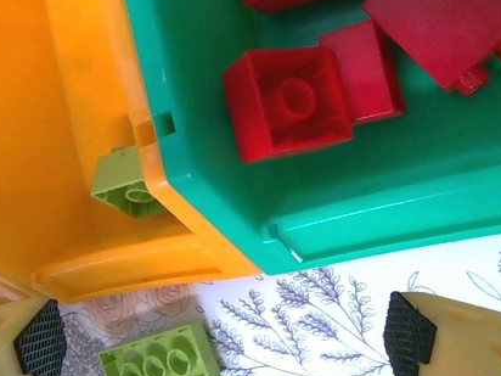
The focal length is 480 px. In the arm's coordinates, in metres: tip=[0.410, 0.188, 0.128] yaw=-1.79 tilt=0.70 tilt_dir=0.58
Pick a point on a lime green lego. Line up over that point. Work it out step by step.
Lime green lego: pixel (170, 366)
Going straight down, the gripper lands at: (337, 247)
Gap right in the image: about -0.090 m
Gap up in the image: about -0.069 m
Image right, in the arm's axes = (cos(yaw), sin(yaw)) = (cos(-1.79), sin(-1.79)) = (-0.217, -0.976)
Image up, in the arm's axes = (-sin(yaw), cos(yaw)) = (0.976, -0.217)
Move = gap right * image right + gap up * image up = -0.090 * (-0.217, -0.976) + (-0.069) * (0.976, -0.217) = (-0.048, 0.103) m
Target = tip + move = (0.410, 0.188) + (-0.048, 0.103) = (0.362, 0.291) m
Distance to move = sqrt((-0.048)^2 + 0.103^2) = 0.114 m
Lined up already (within 0.02 m)? 0.114 >= 0.02, so no
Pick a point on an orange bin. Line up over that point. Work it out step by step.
Orange bin: pixel (9, 9)
Going straight down, the gripper lands at: (337, 247)
Gap right in the image: about -0.173 m
Gap up in the image: about 0.109 m
Image right, in the arm's axes = (cos(yaw), sin(yaw)) = (cos(-1.79), sin(-1.79)) = (-0.217, -0.976)
Image up, in the arm's axes = (-sin(yaw), cos(yaw)) = (0.976, -0.217)
Move = gap right * image right + gap up * image up = -0.173 * (-0.217, -0.976) + 0.109 * (0.976, -0.217) = (0.144, 0.145) m
Target = tip + move = (0.410, 0.188) + (0.144, 0.145) = (0.554, 0.333) m
Distance to move = sqrt(0.144^2 + 0.145^2) = 0.204 m
Lined up already (within 0.02 m)? 0.204 >= 0.02, so no
